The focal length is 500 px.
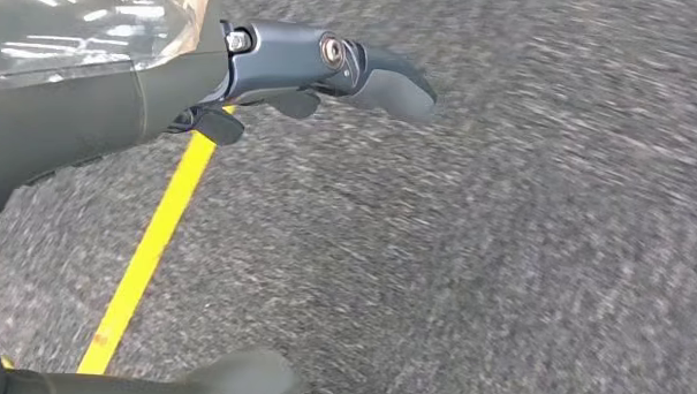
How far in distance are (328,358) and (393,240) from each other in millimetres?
104

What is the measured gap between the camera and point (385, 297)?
38.0 cm

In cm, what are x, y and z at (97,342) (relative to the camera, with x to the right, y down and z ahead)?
(-21.2, 12.3, 39.4)

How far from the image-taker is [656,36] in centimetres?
40.2

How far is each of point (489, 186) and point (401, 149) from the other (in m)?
0.073

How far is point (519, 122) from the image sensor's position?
398 millimetres

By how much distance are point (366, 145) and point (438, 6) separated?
0.426 feet

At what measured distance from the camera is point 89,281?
40.6 cm

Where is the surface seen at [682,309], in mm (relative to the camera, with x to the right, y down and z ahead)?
(234, 80, 362)

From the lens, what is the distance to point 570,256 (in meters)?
0.375

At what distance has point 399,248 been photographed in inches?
15.21

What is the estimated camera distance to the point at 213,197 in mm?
410

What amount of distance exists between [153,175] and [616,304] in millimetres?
377

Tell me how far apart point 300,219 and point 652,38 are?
30.2 cm

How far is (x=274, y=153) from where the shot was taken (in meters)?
0.412

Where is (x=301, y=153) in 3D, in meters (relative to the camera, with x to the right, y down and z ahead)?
(-0.040, -0.035, 0.410)

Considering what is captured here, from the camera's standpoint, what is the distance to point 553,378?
0.359 metres

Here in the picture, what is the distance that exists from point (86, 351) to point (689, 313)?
46.3 cm
